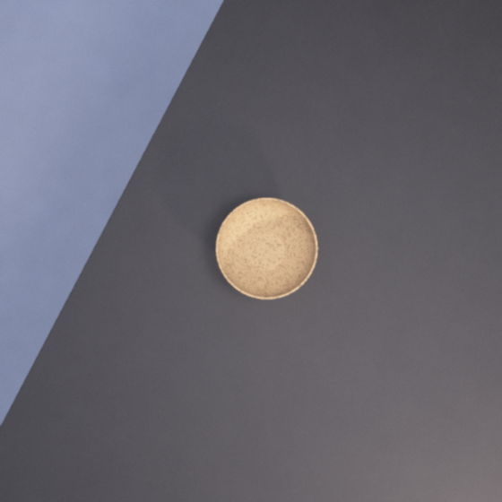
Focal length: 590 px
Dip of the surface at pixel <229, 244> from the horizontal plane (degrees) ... 48 deg
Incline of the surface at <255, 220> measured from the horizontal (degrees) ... 39 deg
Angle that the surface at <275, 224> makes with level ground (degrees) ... 36 deg
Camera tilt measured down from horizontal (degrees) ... 85 deg
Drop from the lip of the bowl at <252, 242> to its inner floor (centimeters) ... 5.8 cm
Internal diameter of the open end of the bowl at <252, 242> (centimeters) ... 14.9 cm
